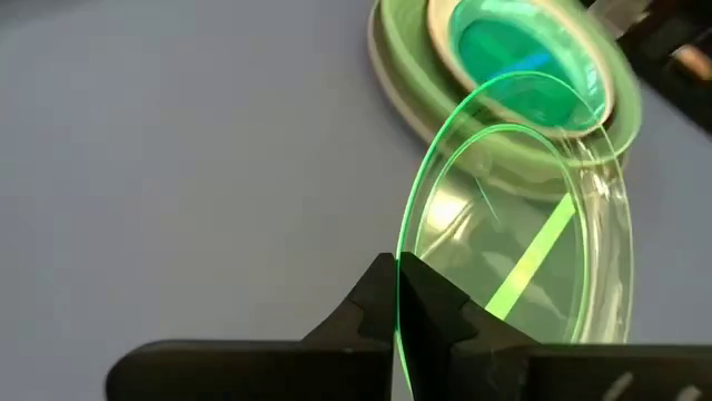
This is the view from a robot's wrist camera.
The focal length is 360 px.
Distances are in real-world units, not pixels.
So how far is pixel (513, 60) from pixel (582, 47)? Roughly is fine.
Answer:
3 inches
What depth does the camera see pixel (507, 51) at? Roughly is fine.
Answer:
It's roughly 13 inches from the lens.
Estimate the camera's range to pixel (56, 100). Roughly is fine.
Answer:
Roughly 8 inches.
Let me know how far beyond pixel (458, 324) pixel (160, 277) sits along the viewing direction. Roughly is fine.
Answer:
It's 5 inches deeper.
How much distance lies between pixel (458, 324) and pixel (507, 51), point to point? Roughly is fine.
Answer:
Roughly 13 inches in a straight line.
